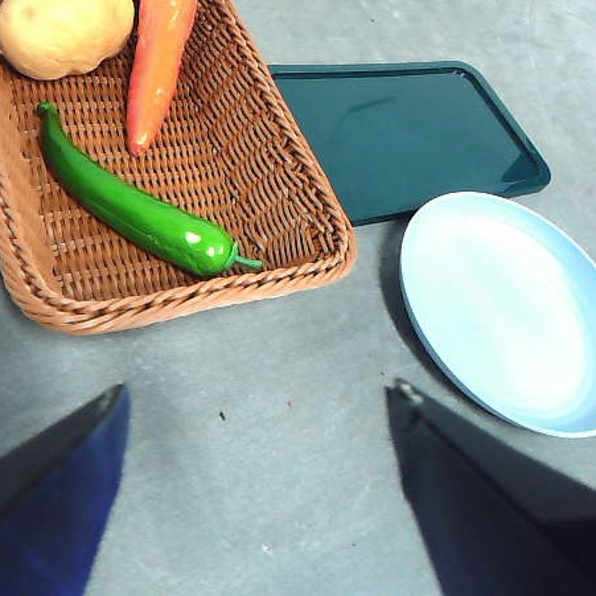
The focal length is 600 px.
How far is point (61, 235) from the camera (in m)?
0.348
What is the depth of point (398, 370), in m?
0.385
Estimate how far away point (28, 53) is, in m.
0.373
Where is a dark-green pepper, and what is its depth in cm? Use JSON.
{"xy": [134, 210], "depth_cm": 34.1}
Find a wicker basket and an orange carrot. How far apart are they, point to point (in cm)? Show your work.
Wicker basket: pixel (283, 175), depth ≈ 38.4 cm
Orange carrot: pixel (156, 50), depth ≈ 40.5 cm
Difference across the image ≈ 12.1 cm
Depth difference = 40.5 − 38.4 = 2.1 cm
Total distance = √(difference across the image² + depth difference²) = √(12.1² + 2.1²) = 12.3 cm
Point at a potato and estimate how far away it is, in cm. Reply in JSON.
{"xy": [64, 19], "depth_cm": 37.4}
